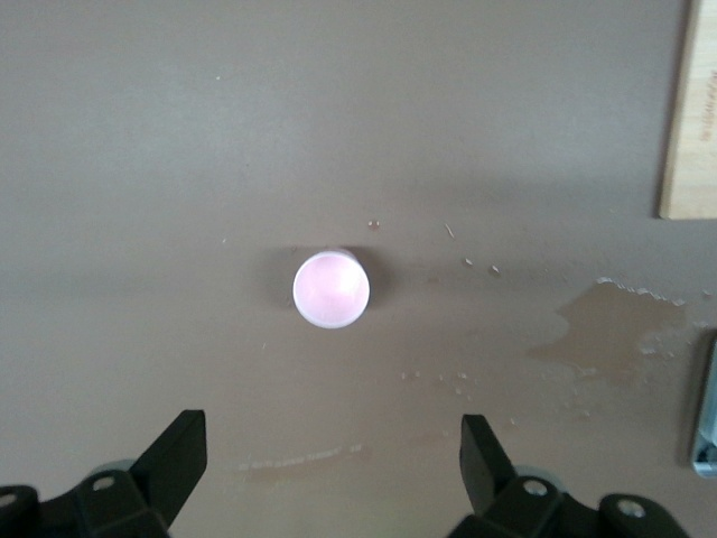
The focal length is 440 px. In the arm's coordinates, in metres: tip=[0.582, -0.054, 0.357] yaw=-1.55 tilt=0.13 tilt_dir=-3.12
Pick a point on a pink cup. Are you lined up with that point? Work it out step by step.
Pink cup: at (332, 288)
Where the gripper would land: (351, 273)
Gap right in the picture ≈ -0.021 m
Gap up in the picture ≈ -0.016 m
Picture right, in the arm's axes = (cos(yaw), sin(yaw)) = (cos(-1.55), sin(-1.55)) = (0.021, -1.000)
Picture up, in the arm's axes = (-sin(yaw), cos(yaw)) = (1.000, 0.021)
Move = gap right × picture right + gap up × picture up = -0.021 × (0.021, -1.000) + (-0.016) × (1.000, 0.021) = (-0.016, 0.021) m
New position = tip + move = (0.582, -0.054) + (-0.016, 0.021) = (0.566, -0.033) m
Distance to move = √((-0.016)² + 0.021²) = 0.026 m
Lined up (within 0.02 m)? 0.026 ≥ 0.02, so no
